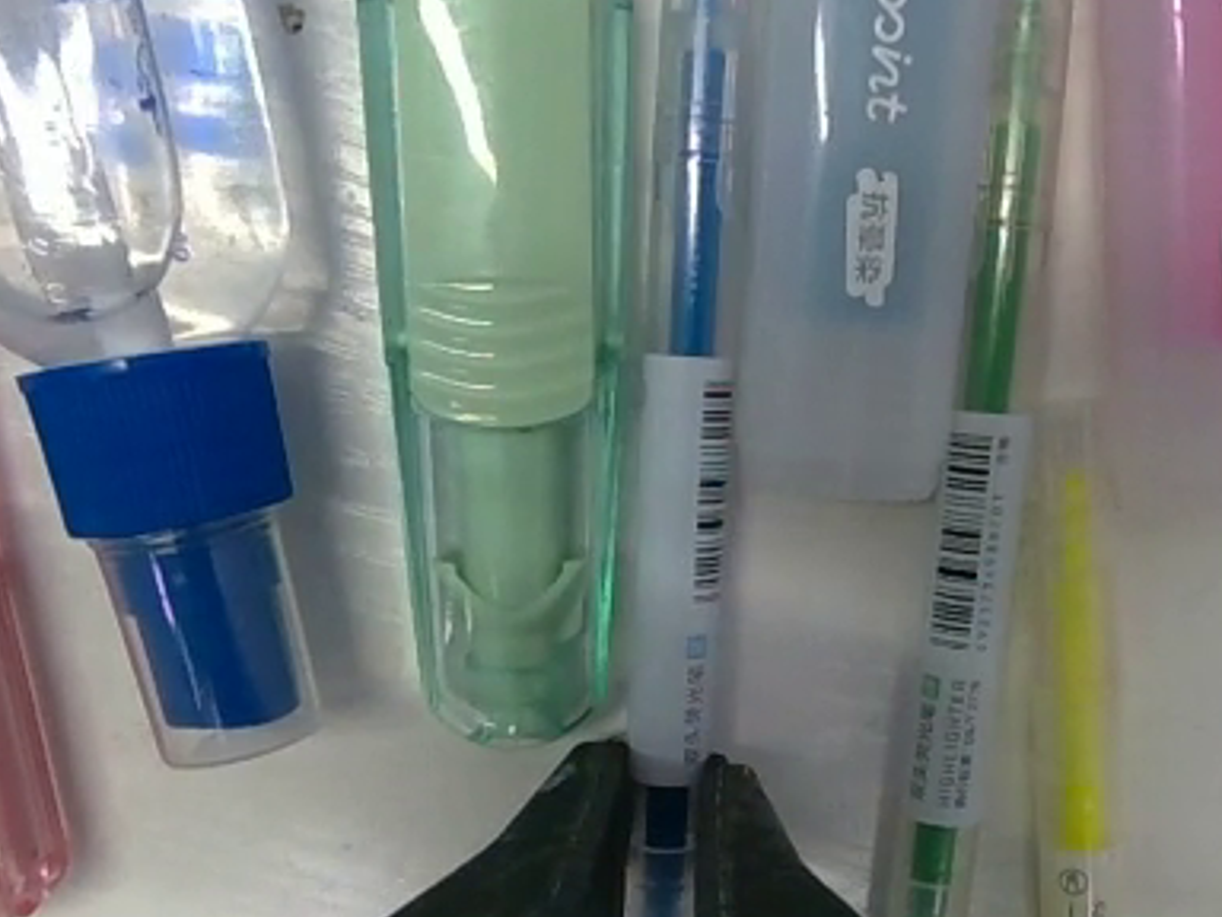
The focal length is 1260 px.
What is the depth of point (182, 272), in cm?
11.6
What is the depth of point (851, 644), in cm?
15.1
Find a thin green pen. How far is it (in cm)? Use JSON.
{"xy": [981, 504], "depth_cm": 14.2}
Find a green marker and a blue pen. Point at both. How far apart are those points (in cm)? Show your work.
Green marker: pixel (494, 27), depth ≈ 12.0 cm
Blue pen: pixel (685, 425), depth ≈ 13.6 cm
Difference in the image plane ≈ 4.0 cm
Depth difference = 13.6 − 12.0 = 1.6 cm
Distance = √(difference in the image plane² + depth difference²) = √(4.0² + 1.6²) = 4.3 cm
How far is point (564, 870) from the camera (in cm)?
10.3
